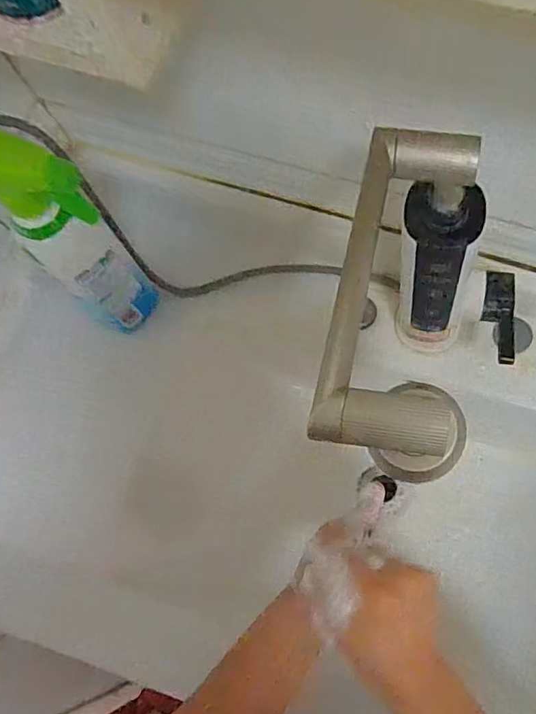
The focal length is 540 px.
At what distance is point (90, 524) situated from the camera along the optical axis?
1.957 ft

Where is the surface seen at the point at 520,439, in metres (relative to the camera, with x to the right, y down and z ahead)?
(0.286, 0.095, 0.559)

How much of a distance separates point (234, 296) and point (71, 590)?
0.352 m

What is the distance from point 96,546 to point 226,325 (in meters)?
0.273

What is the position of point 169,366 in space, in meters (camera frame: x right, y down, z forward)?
(-0.098, 0.019, 0.629)

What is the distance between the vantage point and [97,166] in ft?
2.115

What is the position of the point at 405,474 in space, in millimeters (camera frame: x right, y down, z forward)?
(70, 61, 258)

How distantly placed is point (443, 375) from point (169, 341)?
297 mm

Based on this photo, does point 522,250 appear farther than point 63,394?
No

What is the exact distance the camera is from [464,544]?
0.570 metres

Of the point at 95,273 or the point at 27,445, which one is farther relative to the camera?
the point at 27,445

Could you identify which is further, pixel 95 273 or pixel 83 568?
pixel 83 568

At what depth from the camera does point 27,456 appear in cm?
58.5

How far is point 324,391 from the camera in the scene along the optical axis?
0.817 feet

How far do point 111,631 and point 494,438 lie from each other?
1.537 feet

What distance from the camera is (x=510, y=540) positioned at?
0.535m

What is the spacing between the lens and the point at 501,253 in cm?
51.7

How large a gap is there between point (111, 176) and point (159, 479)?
327 mm

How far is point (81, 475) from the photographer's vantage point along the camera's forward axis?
60.0 cm

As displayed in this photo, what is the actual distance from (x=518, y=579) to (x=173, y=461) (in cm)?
40.3

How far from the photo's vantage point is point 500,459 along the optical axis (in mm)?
572
